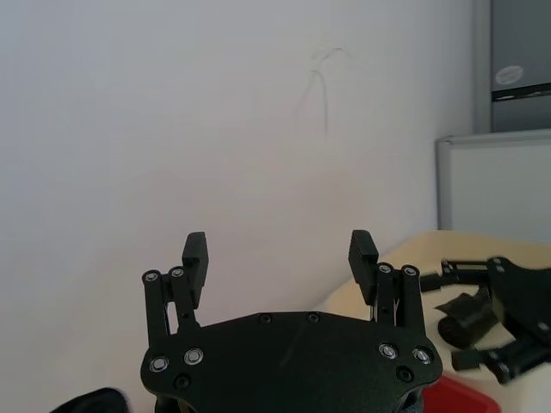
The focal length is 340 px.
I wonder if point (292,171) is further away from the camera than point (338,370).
Yes
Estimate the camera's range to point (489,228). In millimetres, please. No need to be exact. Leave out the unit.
854
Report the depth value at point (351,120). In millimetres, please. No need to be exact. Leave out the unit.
662
